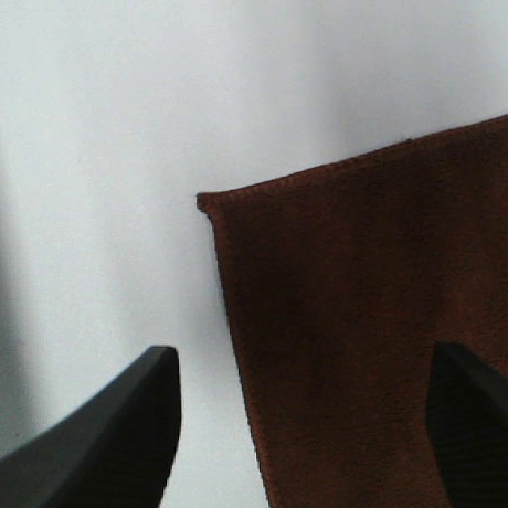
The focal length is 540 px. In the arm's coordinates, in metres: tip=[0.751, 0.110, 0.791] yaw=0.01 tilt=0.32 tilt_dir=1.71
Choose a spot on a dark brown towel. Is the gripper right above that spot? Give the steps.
Dark brown towel: at (499, 236)
Where the gripper would land: (306, 328)
Gap right in the picture ≈ 0.062 m
Gap up in the picture ≈ 0.032 m
Picture right, in the arm's axes = (cos(yaw), sin(yaw)) = (cos(0.01), sin(0.01)) = (1.000, 0.010)
Picture up, in the arm's axes = (-sin(yaw), cos(yaw)) = (-0.010, 1.000)
Move = gap right × picture right + gap up × picture up = 0.062 × (1.000, 0.010) + 0.032 × (-0.010, 1.000) = (0.062, 0.033) m
Goal = tip + move = (0.751, 0.110) + (0.062, 0.033) = (0.813, 0.143) m
Distance to move = √(0.062² + 0.033²) = 0.070 m
Lined up (within 0.02 m)? 0.070 ≥ 0.02, so no
